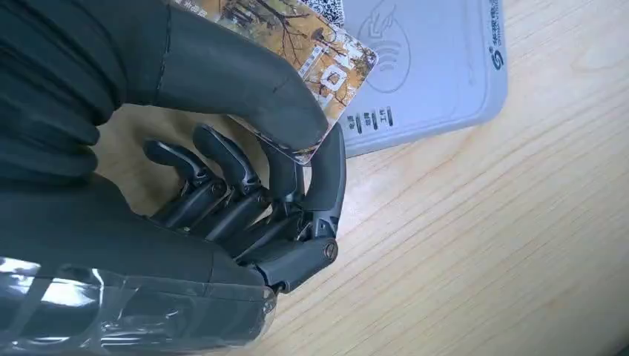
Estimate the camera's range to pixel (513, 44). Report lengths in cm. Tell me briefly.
18.9 centimetres or so.

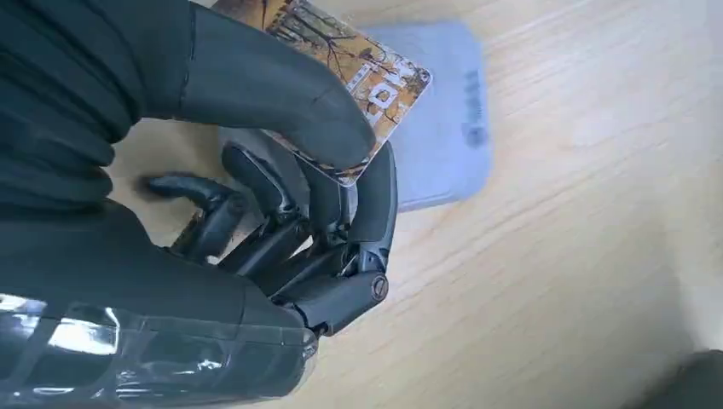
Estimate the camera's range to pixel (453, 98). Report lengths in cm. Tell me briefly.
20.8 centimetres or so.

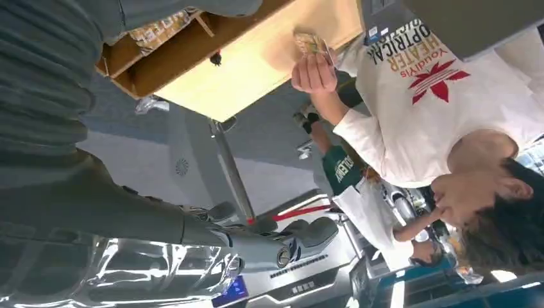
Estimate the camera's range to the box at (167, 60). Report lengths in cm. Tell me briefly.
26.7 centimetres or so.

